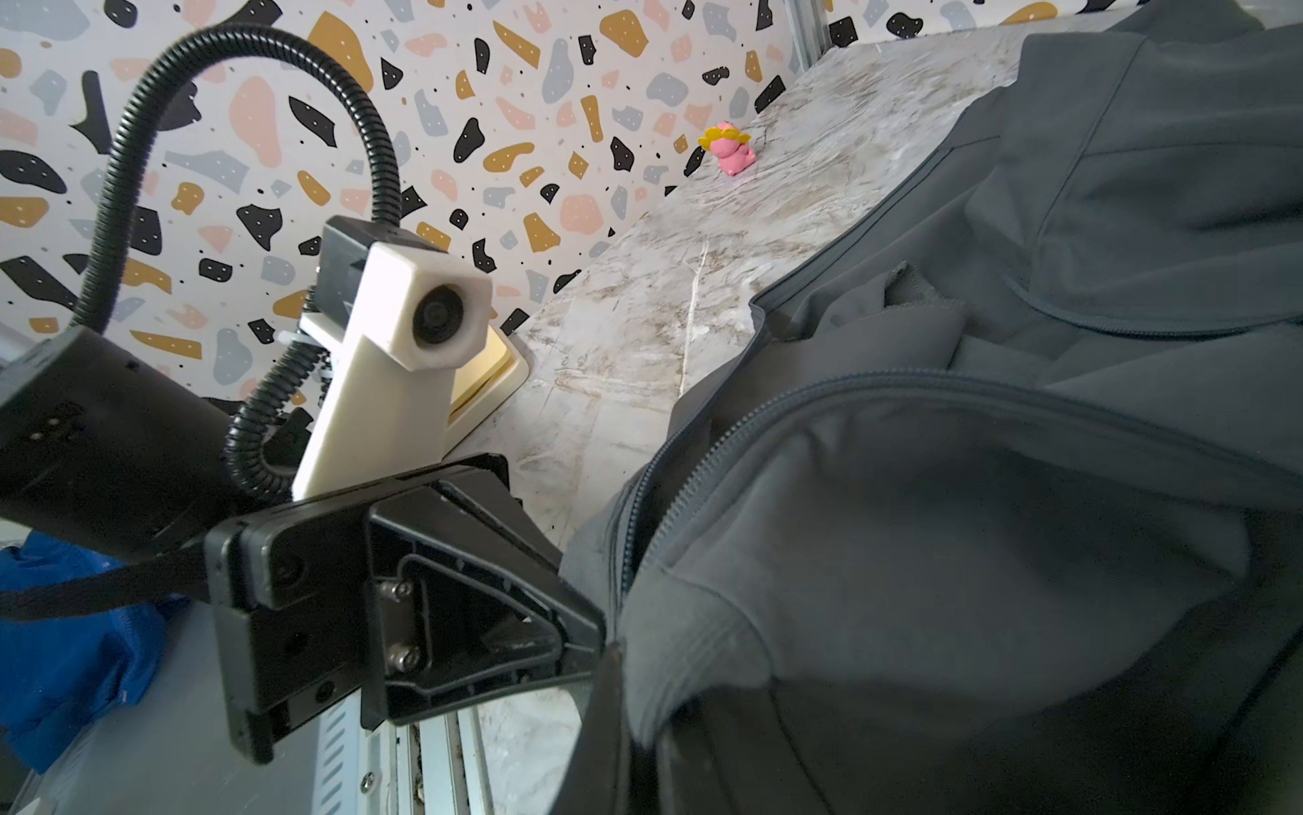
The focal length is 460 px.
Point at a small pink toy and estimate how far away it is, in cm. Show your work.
Position in the image: (726, 140)
Edge pixels: (714, 127), (748, 166)
Span in pixels = sqrt((748 - 714)^2 + (166 - 127)^2) = 52 px
Physical span: about 5.7 cm
Depth = focal length * physical span / span in pixels = 460 * 5.7 / 52 = 50.4 cm
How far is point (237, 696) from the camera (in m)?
0.124
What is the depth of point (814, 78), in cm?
59.7
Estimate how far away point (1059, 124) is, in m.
0.239
